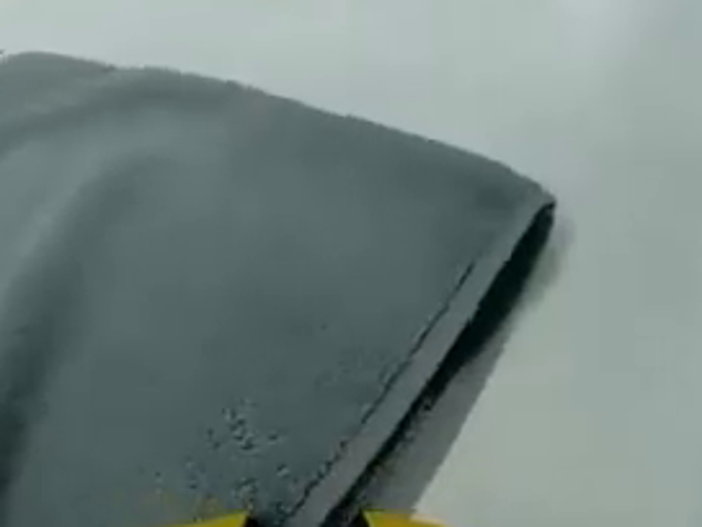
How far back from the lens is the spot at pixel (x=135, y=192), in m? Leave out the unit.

0.203

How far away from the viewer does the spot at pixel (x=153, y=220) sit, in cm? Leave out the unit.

19.1

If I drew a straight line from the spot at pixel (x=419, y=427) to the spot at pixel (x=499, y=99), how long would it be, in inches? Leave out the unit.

6.4

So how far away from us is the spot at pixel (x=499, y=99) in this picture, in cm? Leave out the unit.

24.1

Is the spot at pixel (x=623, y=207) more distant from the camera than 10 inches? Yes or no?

No.

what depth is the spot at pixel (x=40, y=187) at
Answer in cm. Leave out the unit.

21.6

